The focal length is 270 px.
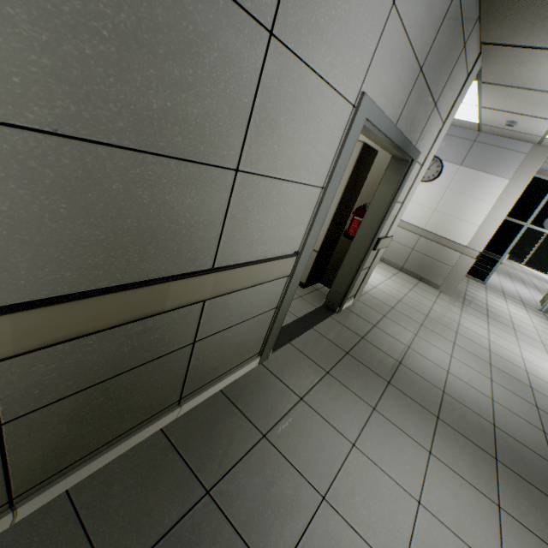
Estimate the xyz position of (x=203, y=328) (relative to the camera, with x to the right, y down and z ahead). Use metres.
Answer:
(-0.41, 0.31, 1.58)

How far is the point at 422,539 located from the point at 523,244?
22.5 metres

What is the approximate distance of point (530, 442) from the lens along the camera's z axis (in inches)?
108

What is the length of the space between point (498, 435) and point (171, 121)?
3.72 m

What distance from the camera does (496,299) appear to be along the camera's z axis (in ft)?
24.6

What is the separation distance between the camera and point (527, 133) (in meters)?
4.73

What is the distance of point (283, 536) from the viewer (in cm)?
145

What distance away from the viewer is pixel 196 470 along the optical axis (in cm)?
159

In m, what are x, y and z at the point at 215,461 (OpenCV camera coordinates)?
(-0.36, 1.14, 1.66)

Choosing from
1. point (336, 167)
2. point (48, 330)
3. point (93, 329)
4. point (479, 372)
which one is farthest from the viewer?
point (479, 372)

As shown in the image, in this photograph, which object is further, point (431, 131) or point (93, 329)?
point (431, 131)

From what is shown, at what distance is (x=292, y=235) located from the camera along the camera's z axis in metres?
1.83

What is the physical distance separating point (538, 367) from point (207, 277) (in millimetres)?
5678

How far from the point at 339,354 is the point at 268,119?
252 centimetres

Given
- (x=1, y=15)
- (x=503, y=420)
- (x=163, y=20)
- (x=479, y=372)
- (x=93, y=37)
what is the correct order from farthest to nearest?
(x=479, y=372) → (x=503, y=420) → (x=163, y=20) → (x=93, y=37) → (x=1, y=15)

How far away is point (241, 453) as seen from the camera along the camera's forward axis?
176 cm

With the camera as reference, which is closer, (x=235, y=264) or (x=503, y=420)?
(x=235, y=264)

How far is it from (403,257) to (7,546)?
289 inches

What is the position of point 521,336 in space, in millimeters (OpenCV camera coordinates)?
(4923, 1250, 5441)

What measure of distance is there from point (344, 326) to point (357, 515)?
213 cm

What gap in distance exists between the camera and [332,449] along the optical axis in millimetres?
1984

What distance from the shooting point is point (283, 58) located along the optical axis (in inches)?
42.6
